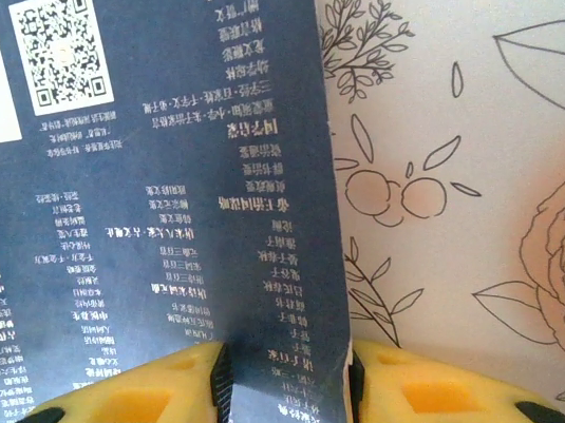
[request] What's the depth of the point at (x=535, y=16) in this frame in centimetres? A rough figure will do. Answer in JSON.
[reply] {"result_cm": 6}
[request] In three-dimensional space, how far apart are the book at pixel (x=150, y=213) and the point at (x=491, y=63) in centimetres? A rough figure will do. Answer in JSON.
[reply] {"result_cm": 7}
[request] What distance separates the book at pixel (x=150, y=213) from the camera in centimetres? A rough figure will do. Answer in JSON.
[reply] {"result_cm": 9}
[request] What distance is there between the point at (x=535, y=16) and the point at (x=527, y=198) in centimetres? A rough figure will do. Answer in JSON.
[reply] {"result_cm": 3}
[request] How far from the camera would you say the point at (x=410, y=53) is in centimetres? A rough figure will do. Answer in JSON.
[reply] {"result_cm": 7}
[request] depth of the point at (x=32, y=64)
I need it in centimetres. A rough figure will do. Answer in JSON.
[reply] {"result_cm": 10}
